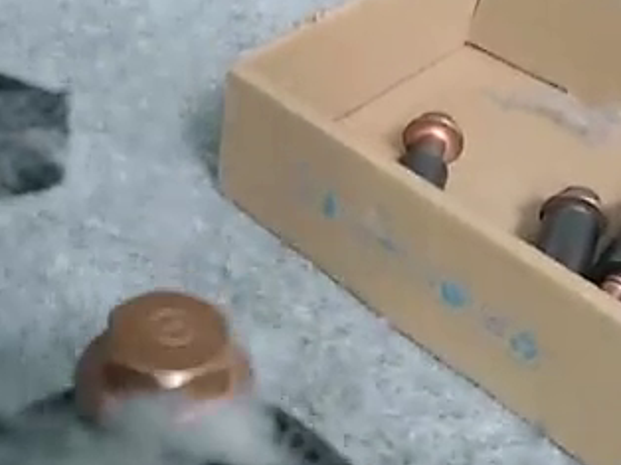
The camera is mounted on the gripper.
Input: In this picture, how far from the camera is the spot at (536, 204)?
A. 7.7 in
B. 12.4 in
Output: B
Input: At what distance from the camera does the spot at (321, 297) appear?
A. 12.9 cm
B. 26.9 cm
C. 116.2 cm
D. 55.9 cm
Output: B
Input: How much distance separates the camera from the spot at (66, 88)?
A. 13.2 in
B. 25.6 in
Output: A
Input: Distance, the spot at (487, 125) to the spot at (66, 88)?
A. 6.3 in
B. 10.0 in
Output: A
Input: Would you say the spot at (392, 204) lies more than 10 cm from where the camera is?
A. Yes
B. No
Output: A
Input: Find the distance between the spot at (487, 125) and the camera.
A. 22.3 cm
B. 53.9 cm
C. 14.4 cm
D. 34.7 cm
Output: D
